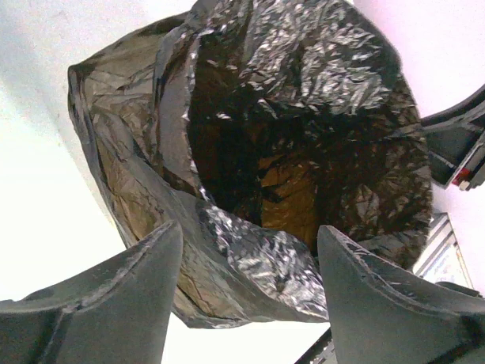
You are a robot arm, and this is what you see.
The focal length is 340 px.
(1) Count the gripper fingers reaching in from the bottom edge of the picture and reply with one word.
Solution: Two
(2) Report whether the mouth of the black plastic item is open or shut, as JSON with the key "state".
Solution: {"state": "open"}
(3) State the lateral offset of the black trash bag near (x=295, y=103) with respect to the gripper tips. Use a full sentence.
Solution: To be in line with the black trash bag near (x=295, y=103), the fingertips should slide 38 mm to the right.
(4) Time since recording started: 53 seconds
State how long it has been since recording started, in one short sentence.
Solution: It has been 53 seconds since recording started.
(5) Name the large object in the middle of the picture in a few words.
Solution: A black plastic bag
